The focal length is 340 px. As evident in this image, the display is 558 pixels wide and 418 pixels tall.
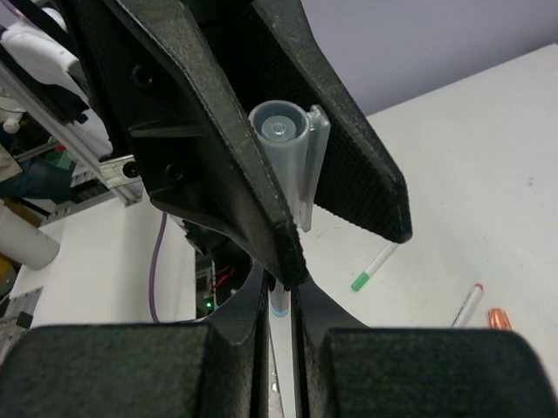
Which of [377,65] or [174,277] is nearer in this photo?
[174,277]

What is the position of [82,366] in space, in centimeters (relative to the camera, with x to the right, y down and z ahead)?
(-1.8, 1.5, 3.2)

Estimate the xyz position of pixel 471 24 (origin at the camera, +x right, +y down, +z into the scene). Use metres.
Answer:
(0.391, -0.373, 0.685)

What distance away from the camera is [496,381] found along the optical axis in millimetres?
30

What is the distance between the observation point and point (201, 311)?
0.584 metres

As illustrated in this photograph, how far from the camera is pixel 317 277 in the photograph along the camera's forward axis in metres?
0.552

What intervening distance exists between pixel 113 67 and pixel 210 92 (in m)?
0.047

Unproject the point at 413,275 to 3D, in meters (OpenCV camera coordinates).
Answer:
(0.198, 0.098, 0.499)

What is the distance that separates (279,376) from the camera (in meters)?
0.474

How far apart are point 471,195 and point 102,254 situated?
74.6cm

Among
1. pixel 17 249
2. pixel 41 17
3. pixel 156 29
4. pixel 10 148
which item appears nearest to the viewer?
pixel 156 29

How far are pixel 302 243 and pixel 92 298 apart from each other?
44.5 centimetres

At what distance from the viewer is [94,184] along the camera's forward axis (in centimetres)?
110.4

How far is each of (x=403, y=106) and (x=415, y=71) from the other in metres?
0.087

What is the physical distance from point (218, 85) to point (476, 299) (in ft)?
1.589

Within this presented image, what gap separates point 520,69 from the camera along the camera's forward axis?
68.1 cm

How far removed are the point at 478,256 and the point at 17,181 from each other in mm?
1763

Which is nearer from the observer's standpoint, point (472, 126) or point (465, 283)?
point (465, 283)

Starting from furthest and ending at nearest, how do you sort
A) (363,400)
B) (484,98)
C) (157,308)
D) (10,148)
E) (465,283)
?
(10,148) > (484,98) > (157,308) > (465,283) > (363,400)

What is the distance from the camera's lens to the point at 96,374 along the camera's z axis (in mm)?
32

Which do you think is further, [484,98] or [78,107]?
[484,98]

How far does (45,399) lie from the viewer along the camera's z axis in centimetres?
3.0

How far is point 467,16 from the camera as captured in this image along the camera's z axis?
0.671 meters
